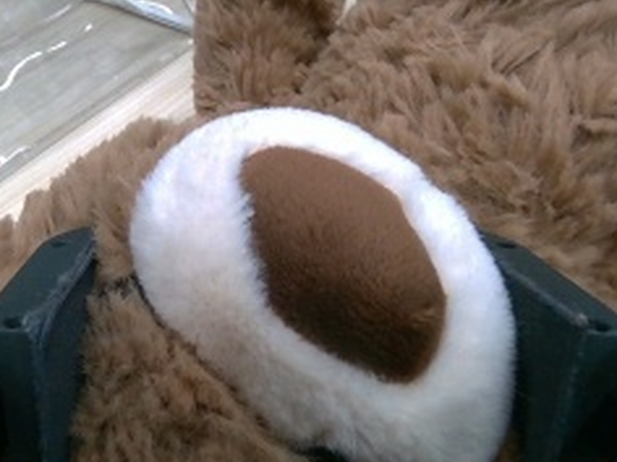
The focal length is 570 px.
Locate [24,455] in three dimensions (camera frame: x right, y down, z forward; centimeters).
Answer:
(-3.5, 2.8, 6.6)

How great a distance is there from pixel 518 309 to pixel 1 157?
0.256 m

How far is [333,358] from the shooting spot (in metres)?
0.079

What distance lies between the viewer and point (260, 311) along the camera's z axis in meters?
0.080

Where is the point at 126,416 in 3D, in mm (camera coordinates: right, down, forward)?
(-26, 26, 77)

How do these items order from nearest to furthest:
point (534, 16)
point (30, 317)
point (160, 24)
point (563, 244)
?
point (30, 317) → point (563, 244) → point (534, 16) → point (160, 24)

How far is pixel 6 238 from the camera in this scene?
10.5 centimetres

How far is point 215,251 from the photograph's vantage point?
0.082 m

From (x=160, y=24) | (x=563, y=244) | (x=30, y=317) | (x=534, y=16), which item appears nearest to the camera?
(x=30, y=317)

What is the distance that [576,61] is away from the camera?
5.42 inches

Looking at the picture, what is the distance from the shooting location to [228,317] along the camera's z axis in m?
0.081

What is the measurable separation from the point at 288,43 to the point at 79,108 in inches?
6.38

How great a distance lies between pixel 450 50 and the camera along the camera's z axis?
5.71 inches

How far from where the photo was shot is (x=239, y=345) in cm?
8.0

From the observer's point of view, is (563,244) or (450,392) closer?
(450,392)

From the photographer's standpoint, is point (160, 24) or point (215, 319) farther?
point (160, 24)

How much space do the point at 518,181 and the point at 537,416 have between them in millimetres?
57

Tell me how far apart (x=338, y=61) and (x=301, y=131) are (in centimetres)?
7.5

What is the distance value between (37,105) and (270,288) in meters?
0.262

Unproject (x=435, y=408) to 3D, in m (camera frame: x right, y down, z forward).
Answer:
(0.017, 0.024, 0.080)

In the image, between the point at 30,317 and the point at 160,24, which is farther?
the point at 160,24

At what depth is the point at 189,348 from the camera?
0.271 feet

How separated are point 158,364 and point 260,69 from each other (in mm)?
113
